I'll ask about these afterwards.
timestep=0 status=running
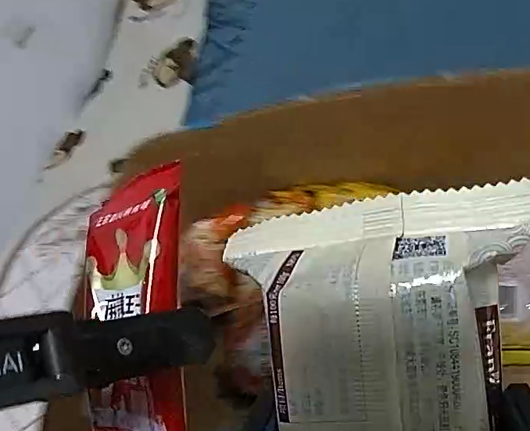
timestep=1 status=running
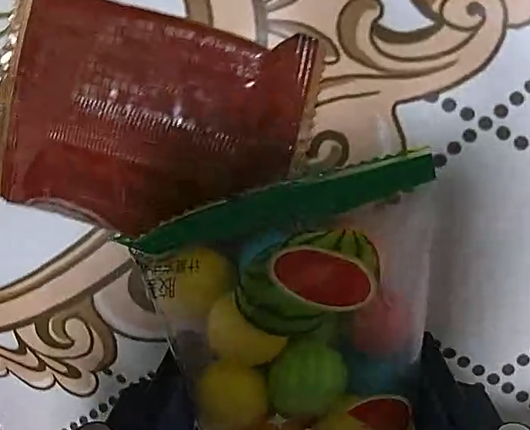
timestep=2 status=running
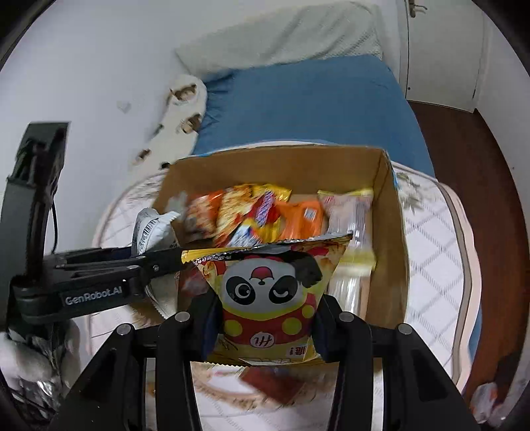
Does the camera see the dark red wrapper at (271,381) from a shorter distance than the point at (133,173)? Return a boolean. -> true
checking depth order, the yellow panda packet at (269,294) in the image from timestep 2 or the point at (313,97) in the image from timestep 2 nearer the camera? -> the yellow panda packet at (269,294) in the image from timestep 2
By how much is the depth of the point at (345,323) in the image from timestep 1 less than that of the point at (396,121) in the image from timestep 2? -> 71 cm
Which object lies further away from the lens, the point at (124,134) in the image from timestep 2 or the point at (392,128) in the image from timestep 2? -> the point at (124,134) in the image from timestep 2
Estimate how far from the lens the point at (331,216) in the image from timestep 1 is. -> 9 cm
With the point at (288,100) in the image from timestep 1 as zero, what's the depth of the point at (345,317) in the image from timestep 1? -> -3 cm
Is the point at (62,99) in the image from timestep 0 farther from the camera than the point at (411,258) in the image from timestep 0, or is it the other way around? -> the point at (62,99) in the image from timestep 0
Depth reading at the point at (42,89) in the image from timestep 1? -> 13 cm
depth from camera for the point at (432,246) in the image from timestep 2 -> 27 cm
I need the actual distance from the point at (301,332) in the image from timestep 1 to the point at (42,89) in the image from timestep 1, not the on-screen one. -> 10 cm
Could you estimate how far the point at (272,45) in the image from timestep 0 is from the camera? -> 124 cm
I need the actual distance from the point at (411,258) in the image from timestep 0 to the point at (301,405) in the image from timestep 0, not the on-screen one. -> 4 cm
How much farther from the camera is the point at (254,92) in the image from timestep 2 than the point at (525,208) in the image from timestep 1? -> 106 cm
